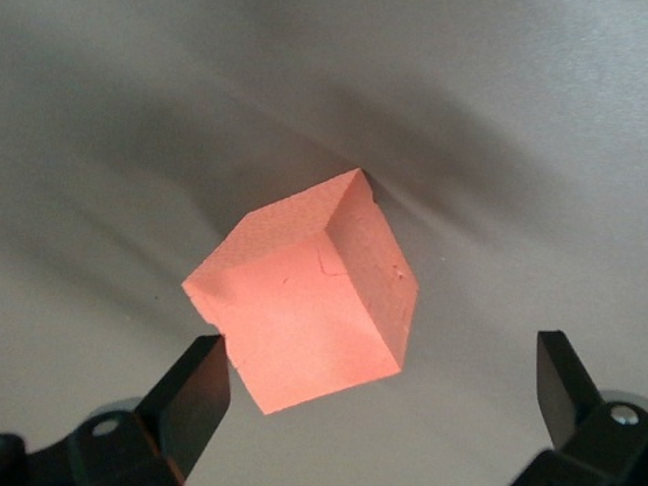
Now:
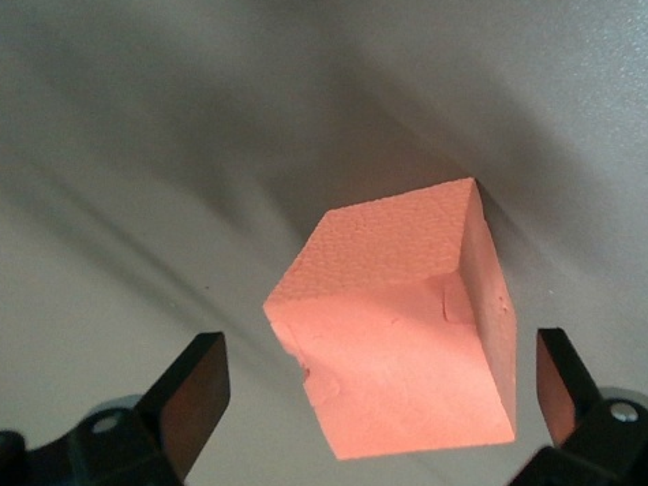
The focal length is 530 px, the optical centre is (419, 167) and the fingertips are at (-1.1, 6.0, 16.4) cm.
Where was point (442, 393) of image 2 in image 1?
[334, 337]
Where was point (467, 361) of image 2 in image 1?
[347, 306]
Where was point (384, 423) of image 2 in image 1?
[295, 373]
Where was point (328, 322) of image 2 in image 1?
[235, 290]
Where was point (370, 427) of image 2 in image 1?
[285, 380]
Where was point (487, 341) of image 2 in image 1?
[366, 292]
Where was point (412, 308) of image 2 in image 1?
[297, 268]
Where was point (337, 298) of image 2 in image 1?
[238, 268]
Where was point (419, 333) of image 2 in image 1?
[306, 288]
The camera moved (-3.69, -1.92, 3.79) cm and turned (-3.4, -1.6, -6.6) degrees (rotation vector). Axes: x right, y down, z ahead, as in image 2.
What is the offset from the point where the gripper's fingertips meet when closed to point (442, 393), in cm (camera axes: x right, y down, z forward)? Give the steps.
Match in image 1: (334, 337)
Lens distortion: small
With the camera's turn undone = (334, 337) rotated by (3.4, 1.6, 6.6) degrees = (334, 293)
Parallax in x = 334 - 442 = -108 px
Pixels from centre = 334 - 419 = -85 px
Depth = (focal length * move right - pixels from centre * move ahead) / parallax = (530 * (-3.69) - (-85) * 3.79) / (-108) = (-1955.7 - (-322.15)) / (-108) = -1633.55 / (-108) = 15.1 cm
Right of the camera = (x - centre x) * depth / focal length = (442 - 419) * 15.1 / 530 = 0.7 cm
Down from the camera = (y - centre y) * depth / focal length = (393 - 167) * 15.1 / 530 = 6.4 cm
From the fingertips = (right, down, depth) - fingertips = (0.7, 6.4, 15.1) - (-1.1, 6.0, 16.4) = (1.8, 0.4, -1.3) cm
Is that point where the fingertips would close? yes
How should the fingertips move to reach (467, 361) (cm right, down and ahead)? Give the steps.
Match in image 1: (347, 306)
Lens distortion: small
With the camera's turn undone = (347, 306) rotated by (3.4, 1.6, 6.6) degrees = (349, 264)
Parallax in x = 349 - 467 = -118 px
Pixels from centre = 349 - 419 = -70 px
Depth = (focal length * move right - pixels from centre * move ahead) / parallax = (530 * (-3.69) - (-70) * 3.79) / (-118) = (-1955.7 - (-265.3)) / (-118) = -1690.4 / (-118) = 14.3 cm
Right of the camera = (x - centre x) * depth / focal length = (467 - 419) * 14.3 / 530 = 1.3 cm
Down from the camera = (y - centre y) * depth / focal length = (361 - 167) * 14.3 / 530 = 5.2 cm
From the fingertips = (right, down, depth) - fingertips = (1.3, 5.2, 14.3) - (-1.1, 6.0, 16.4) = (2.4, -0.8, -2.1) cm
Is that point where the fingertips would close? maybe
